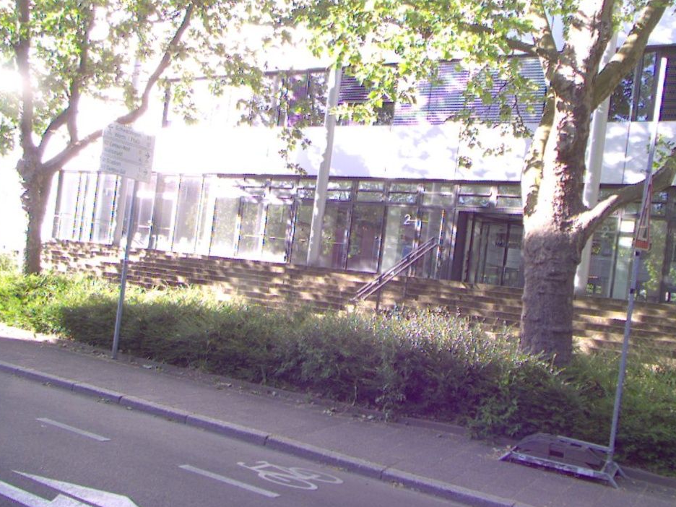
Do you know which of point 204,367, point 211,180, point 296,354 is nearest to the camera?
point 296,354

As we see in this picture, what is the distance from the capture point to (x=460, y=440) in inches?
319

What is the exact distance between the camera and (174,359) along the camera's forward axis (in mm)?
10837

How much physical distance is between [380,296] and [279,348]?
6.58 metres

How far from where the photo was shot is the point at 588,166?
8.91 metres

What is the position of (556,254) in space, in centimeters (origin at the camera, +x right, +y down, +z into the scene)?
(262, 2, 860)

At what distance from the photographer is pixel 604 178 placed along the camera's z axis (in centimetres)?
2022

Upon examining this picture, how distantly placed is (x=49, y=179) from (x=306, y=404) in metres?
8.29

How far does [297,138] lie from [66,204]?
935 inches

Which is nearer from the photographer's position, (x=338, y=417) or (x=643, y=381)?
(x=643, y=381)

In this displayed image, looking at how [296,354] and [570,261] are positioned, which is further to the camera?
[296,354]

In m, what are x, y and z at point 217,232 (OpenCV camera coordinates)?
(-4.77, -0.77, 28.19)

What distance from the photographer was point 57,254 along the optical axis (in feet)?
80.4

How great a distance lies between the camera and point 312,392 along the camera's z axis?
9.43 meters

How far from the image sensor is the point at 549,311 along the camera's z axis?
8619 mm

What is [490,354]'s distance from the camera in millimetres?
8672

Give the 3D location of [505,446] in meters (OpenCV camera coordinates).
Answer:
(1.90, 2.10, 7.96)

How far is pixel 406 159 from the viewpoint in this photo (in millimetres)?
23588

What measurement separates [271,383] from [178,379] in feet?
4.55

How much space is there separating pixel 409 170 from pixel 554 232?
15004mm

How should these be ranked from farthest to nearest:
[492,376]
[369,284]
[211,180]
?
[211,180] → [369,284] → [492,376]

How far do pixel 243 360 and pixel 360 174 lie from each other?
1490 centimetres
